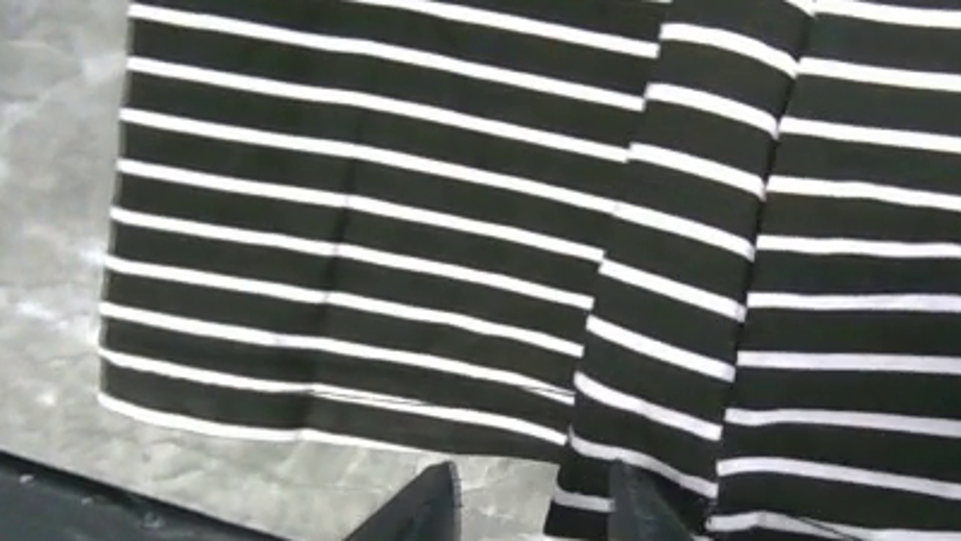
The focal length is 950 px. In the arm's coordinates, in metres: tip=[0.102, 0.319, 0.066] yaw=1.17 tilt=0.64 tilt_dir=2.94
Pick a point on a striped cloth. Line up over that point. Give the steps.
Striped cloth: at (741, 150)
Going straight down, the gripper lands at: (567, 421)
Offset right in the image ≈ 0.031 m
Offset up in the image ≈ 0.051 m
Image right, in the arm's axes = (cos(yaw), sin(yaw)) = (cos(1.17), sin(1.17)) = (0.390, 0.921)
Image up, in the arm's axes = (-sin(yaw), cos(yaw)) = (-0.921, 0.390)
Move = offset right × image right + offset up × image up = 0.031 × (0.390, 0.921) + 0.051 × (-0.921, 0.390) = (-0.035, 0.048) m
Target = tip + move = (0.102, 0.319) + (-0.035, 0.048) = (0.067, 0.367) m
Length of the move = √((-0.035)² + 0.048²) = 0.059 m
Lined up before the move (within 0.02 m)? 0.059 ≥ 0.02, so no
